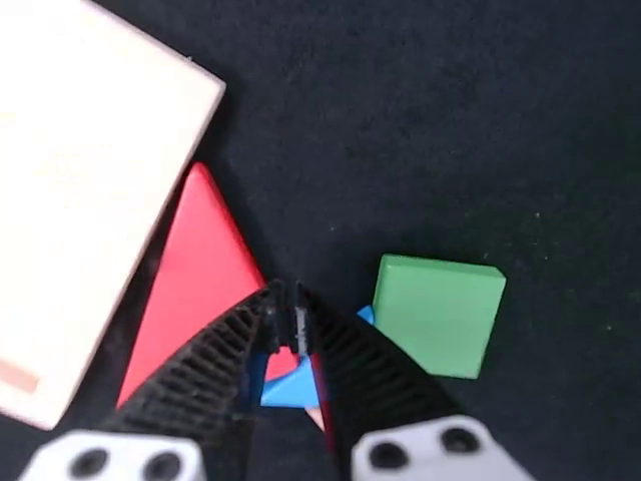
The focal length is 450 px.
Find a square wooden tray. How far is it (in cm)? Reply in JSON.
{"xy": [91, 161], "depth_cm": 12.7}
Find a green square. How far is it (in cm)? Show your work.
Location: (440, 314)
Edges: (372, 307), (492, 325)
Size in pixels = √((492 - 372)² + (325 - 307)²) = 121 px
Real size ≈ 3.7 cm
Depth = focal length × real size / size in pixels = 450 × 3.7 / 121 = 13.8 cm
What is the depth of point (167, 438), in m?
0.079
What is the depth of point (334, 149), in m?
0.129
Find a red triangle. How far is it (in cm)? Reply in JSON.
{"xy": [191, 291], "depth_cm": 14.3}
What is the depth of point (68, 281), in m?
0.139
